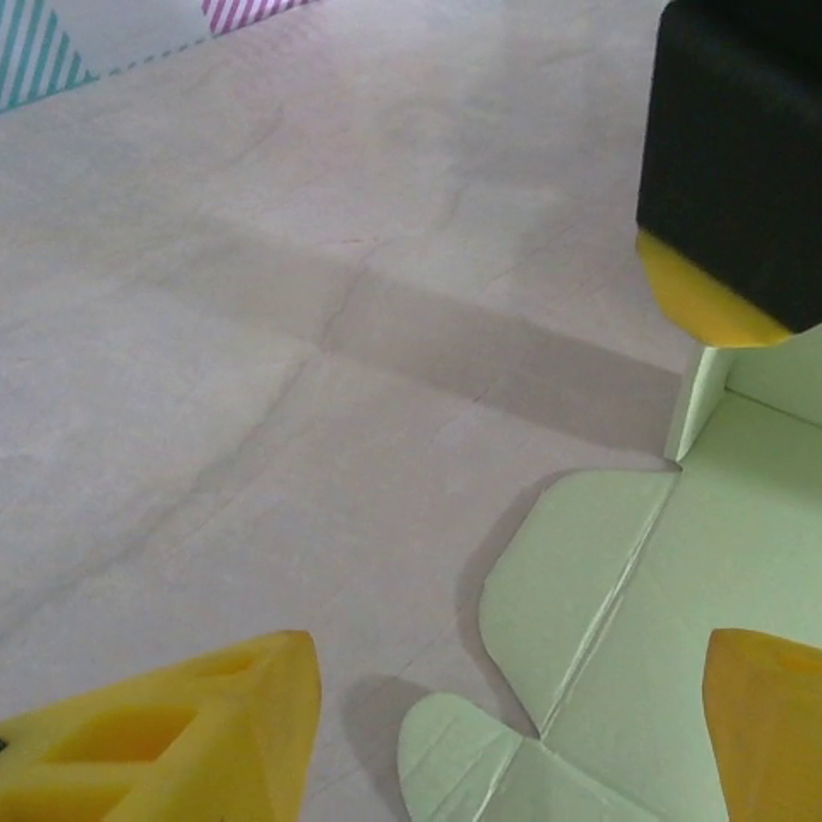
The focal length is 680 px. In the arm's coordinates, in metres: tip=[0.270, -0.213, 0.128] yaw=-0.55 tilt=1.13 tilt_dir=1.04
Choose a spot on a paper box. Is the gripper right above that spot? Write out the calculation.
Paper box: at (771, 548)
Going straight down, the gripper lands at: (530, 801)
Error right in the image ≈ 0.080 m
Error up in the image ≈ 0.069 m
Image right, in the arm's axes = (cos(yaw), sin(yaw)) = (cos(-0.55), sin(-0.55)) = (0.853, -0.523)
Image up, in the arm's axes = (-sin(yaw), cos(yaw)) = (0.523, 0.853)
Move = error right × image right + error up × image up = 0.080 × (0.853, -0.523) + 0.069 × (0.523, 0.853) = (0.104, 0.017) m
Goal = tip + move = (0.270, -0.213) + (0.104, 0.017) = (0.374, -0.196) m
Distance to move = √(0.104² + 0.017²) = 0.105 m
Lined up (within 0.02 m)? 0.105 ≥ 0.02, so no
